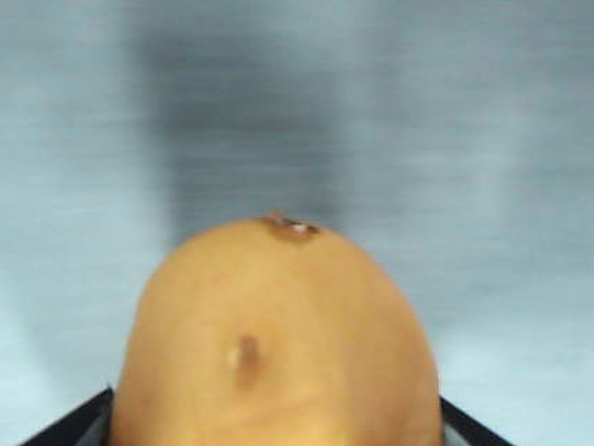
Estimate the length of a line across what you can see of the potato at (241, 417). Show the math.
True size ≈ 5.4 cm
Endpoints: (112, 417), (440, 417)
Size in the image = 440 − 112 = 328 px
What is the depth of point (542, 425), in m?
0.158
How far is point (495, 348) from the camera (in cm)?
15.1
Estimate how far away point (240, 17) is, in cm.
12.8
